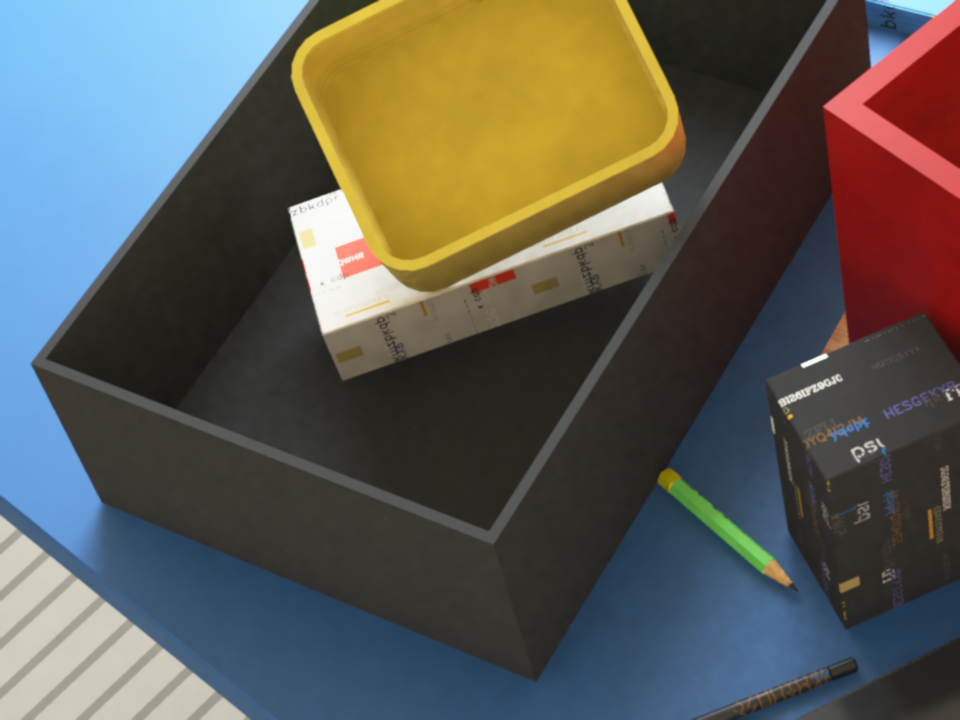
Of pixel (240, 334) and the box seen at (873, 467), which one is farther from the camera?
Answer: Looks like pixel (240, 334).
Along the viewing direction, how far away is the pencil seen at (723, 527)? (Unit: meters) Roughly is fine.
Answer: That's 1.3 m.
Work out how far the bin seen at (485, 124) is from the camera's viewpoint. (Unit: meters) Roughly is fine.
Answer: About 1.3 m from the camera.
